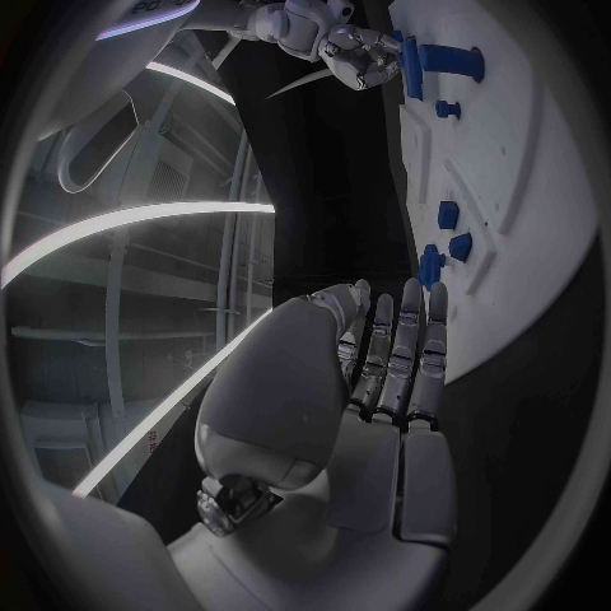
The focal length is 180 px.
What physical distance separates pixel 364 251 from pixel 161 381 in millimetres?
2795

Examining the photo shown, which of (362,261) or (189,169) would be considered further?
(189,169)

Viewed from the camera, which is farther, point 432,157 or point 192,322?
point 192,322

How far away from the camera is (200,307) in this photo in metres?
2.127

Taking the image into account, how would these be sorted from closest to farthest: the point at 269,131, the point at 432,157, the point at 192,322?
the point at 432,157 < the point at 269,131 < the point at 192,322

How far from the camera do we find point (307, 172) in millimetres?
1188

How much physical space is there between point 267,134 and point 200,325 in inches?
80.32

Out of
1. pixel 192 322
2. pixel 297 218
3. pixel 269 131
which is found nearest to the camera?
pixel 269 131

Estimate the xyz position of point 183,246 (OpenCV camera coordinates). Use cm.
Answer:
(-165.6, -65.2, 191.3)

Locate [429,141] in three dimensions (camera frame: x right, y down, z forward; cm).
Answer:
(16.6, -17.9, 15.6)

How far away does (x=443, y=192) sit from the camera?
0.141m

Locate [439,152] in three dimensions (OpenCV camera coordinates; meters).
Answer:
(0.158, -0.148, 0.136)

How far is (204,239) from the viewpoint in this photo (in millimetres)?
2144

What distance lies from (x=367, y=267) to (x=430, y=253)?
1.070m

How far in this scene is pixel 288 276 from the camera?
5.146 ft

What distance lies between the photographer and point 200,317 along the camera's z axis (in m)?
2.124

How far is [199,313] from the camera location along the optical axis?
2112mm

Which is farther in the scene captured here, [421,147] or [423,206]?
[423,206]

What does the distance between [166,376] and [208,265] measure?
1.424m

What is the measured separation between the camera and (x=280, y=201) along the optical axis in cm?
150.2

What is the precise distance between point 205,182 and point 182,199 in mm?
468

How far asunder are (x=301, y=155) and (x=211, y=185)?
188.0cm

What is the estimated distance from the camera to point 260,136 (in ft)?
3.583
